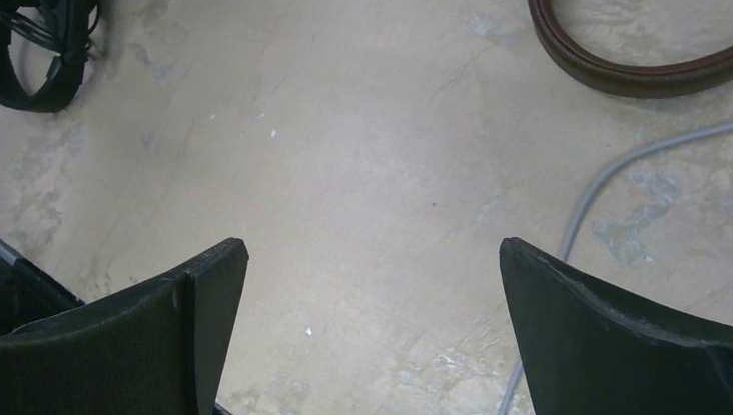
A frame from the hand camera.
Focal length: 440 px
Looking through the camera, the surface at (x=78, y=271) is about 457 millimeters away.
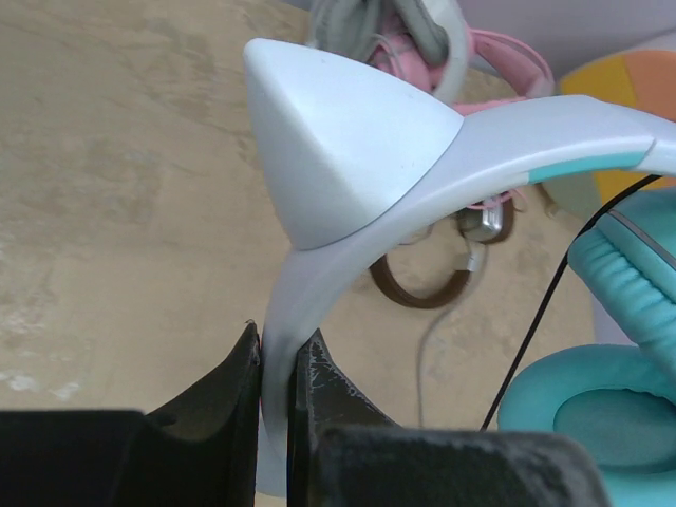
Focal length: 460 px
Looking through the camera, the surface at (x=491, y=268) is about 681 millimeters away.
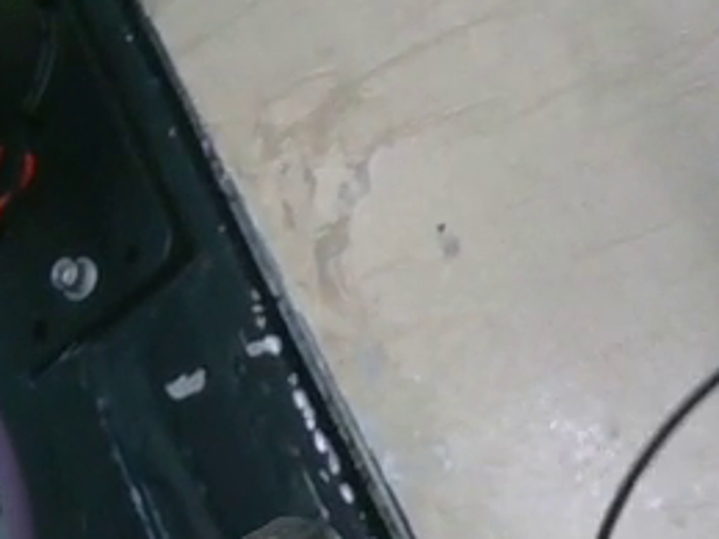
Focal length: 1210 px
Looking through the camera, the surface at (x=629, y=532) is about 290 millimeters away.
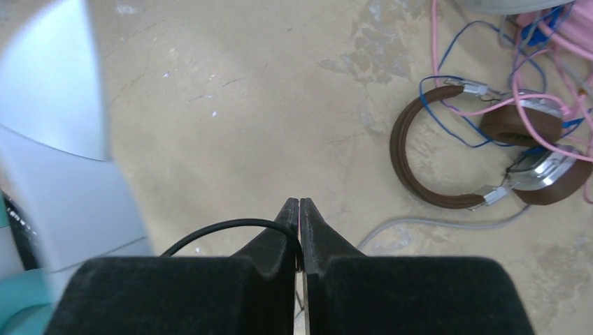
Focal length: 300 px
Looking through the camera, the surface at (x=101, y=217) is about 94 millimeters away.
